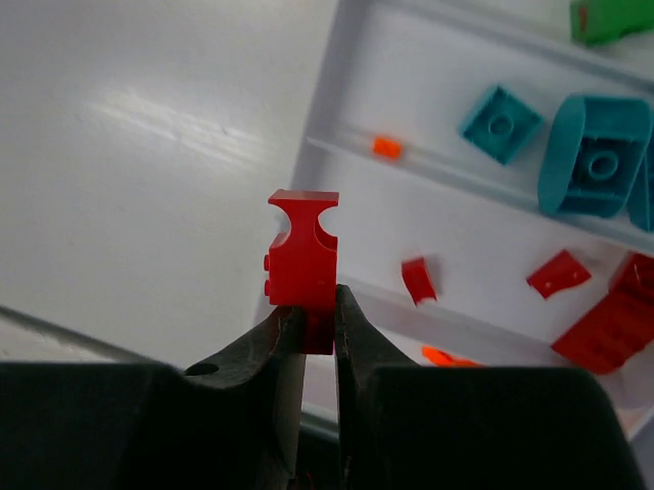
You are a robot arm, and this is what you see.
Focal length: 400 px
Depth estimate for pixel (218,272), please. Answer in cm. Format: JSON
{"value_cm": 30.9}
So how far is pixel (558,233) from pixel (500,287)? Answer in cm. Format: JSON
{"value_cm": 5.1}
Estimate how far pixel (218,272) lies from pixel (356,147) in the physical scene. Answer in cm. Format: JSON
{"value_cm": 14.5}
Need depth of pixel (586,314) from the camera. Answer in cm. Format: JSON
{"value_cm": 27.0}
